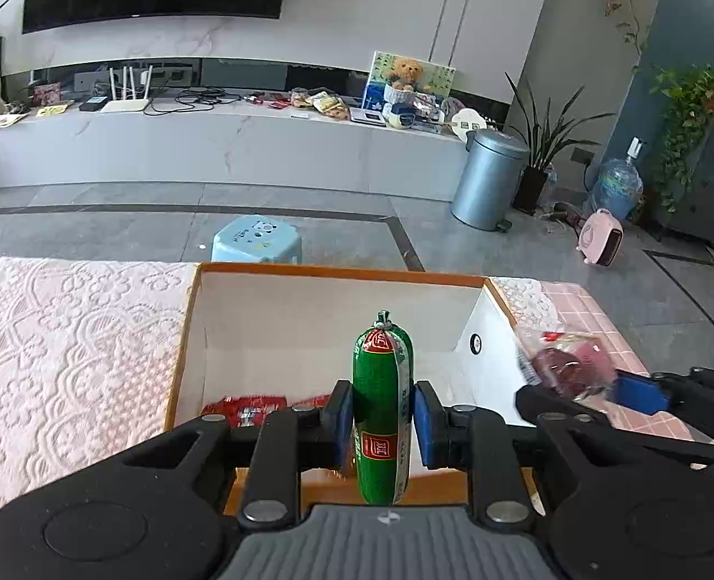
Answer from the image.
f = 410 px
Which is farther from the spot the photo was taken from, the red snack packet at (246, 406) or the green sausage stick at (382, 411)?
The red snack packet
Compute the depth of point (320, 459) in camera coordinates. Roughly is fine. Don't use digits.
Ninety-nine millimetres
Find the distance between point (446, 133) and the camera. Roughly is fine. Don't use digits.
One thousand seven hundred four millimetres
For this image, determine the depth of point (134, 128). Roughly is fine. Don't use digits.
One thousand three hundred ninety-two millimetres
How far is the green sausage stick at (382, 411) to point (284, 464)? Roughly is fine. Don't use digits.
Sixty-three millimetres
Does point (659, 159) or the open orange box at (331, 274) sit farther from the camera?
Point (659, 159)
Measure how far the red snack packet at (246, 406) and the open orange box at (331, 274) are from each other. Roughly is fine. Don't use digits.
One hundred forty-six millimetres
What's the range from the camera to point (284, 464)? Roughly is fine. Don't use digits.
Seventy-seven millimetres
